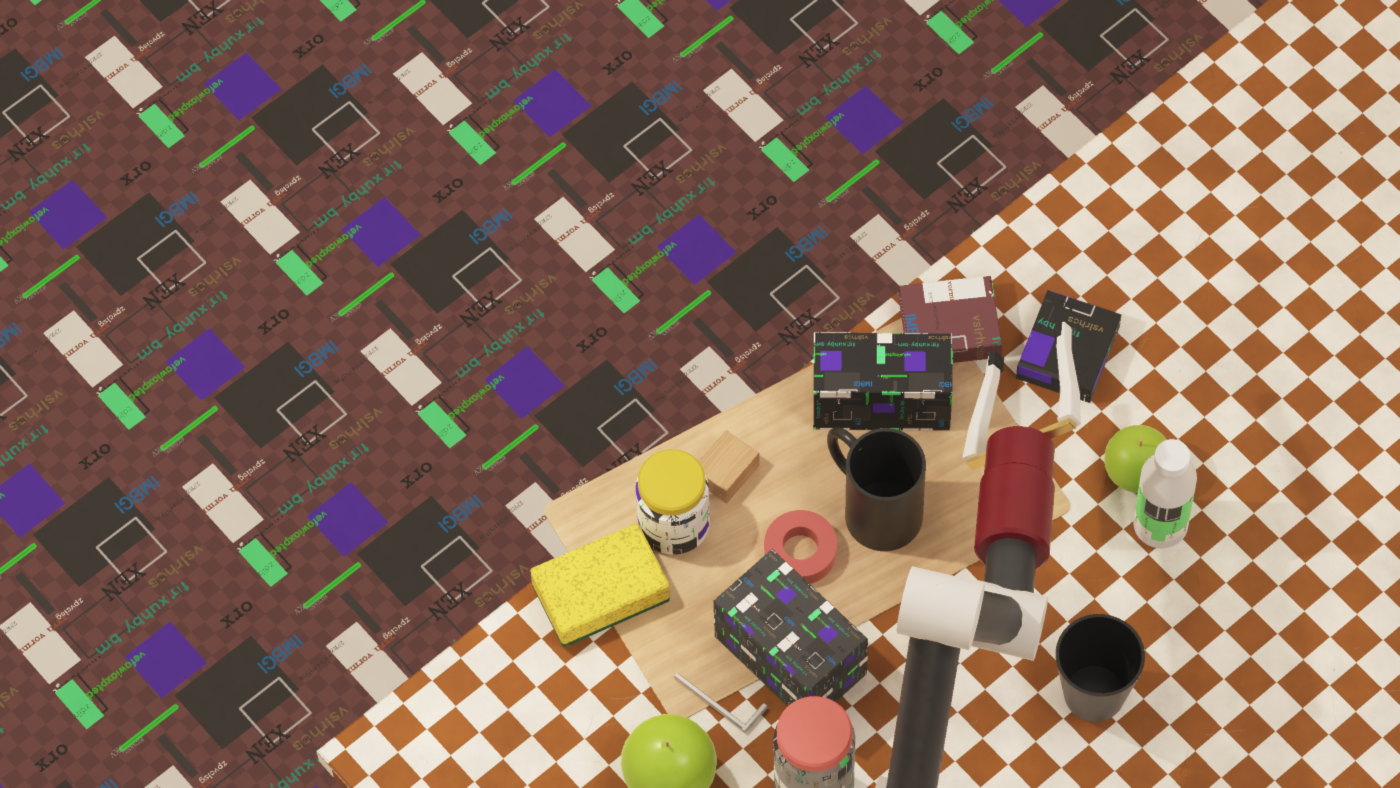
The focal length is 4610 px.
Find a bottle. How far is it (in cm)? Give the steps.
Position in the image: (1165, 495)
Edges: (1138, 489), (1192, 498)
Size in the image = √((1192 - 1138)² + (498 - 489)²) = 55 px
Physical size ≈ 4.8 cm
Distance = focal length × physical size / size in the image = 4610 × 4.8 / 55 = 402.3 cm
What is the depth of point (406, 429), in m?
5.122
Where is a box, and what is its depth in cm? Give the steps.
Position in the image: (1085, 343)
Edges: (1031, 332), (1106, 360)
Size in the image = √((1106 - 1031)² + (360 - 332)²) = 80 px
Physical size ≈ 7.2 cm
Distance = focal length × physical size / size in the image = 4610 × 7.2 / 80 = 414.9 cm
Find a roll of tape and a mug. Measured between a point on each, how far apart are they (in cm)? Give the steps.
Roll of tape: pixel (809, 529), depth ≈ 408.8 cm
Mug: pixel (881, 486), depth ≈ 412.0 cm
Gap in the image plane ≈ 7.5 cm
Depth gap = 412.0 - 408.8 = 3.2 cm
Total distance = √(gap in the image plane² + depth gap²) = √(7.5² + 3.2²) = 8.2 cm
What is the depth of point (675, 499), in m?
4.016
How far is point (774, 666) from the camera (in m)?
3.981
